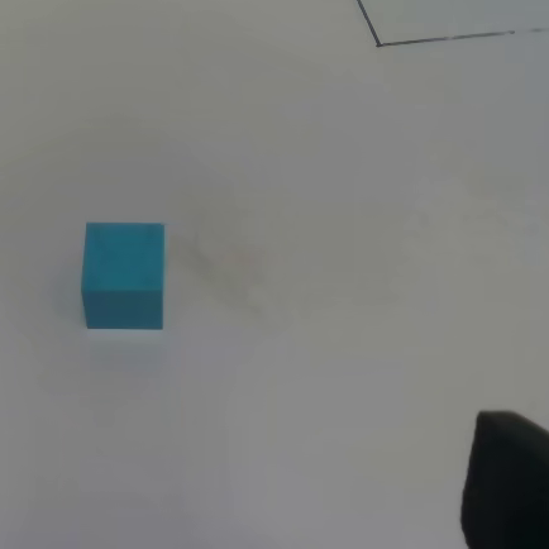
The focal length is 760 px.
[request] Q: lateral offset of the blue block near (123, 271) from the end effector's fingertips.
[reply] It's 2.3 centimeters left.
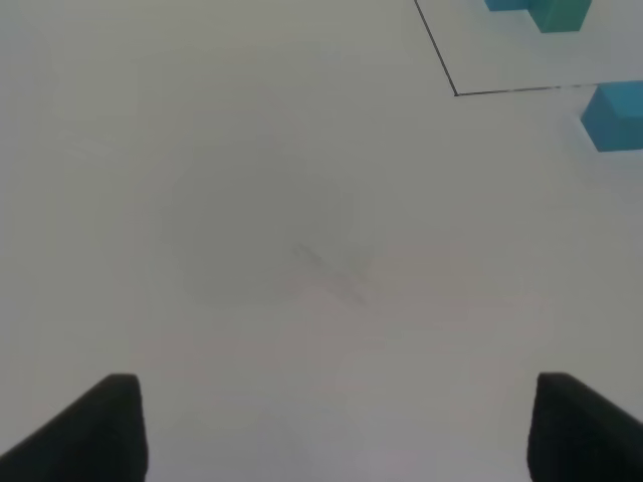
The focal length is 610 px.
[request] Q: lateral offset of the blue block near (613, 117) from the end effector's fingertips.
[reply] It's 22.7 centimeters right.
